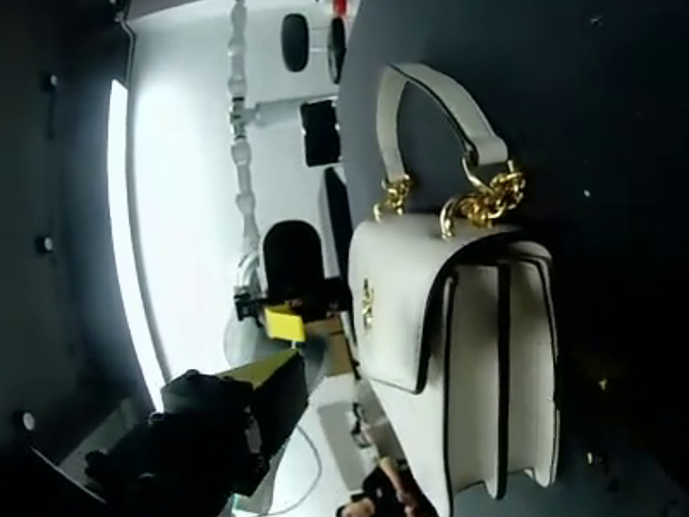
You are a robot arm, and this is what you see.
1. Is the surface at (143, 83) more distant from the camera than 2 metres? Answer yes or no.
yes
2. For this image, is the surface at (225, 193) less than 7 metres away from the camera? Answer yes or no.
yes
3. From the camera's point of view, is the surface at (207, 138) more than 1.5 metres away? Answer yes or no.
yes
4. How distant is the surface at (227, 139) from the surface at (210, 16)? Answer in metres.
1.24
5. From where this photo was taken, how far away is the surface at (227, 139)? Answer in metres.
2.81
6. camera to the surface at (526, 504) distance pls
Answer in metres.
0.17
